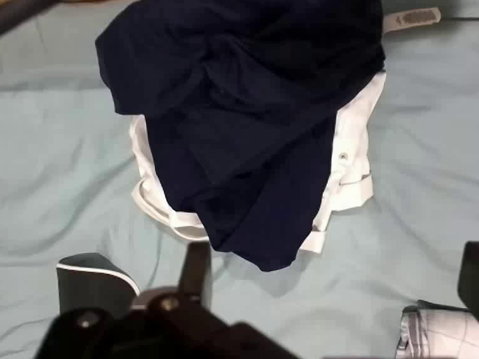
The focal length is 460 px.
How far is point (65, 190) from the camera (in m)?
0.61
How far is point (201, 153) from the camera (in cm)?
43.7
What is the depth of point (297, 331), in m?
0.60
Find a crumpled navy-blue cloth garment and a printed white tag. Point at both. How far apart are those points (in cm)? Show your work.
Crumpled navy-blue cloth garment: pixel (250, 133), depth ~ 43.8 cm
Printed white tag: pixel (413, 19), depth ~ 47.4 cm
Gap in the image plane ~ 20.8 cm
Depth gap = 47.4 - 43.8 = 3.6 cm
Straight-line distance = sqrt(gap in the image plane**2 + depth gap**2) = sqrt(20.8**2 + 3.6**2) = 21.1 cm
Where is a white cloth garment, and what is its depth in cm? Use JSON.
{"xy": [350, 154], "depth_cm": 49.5}
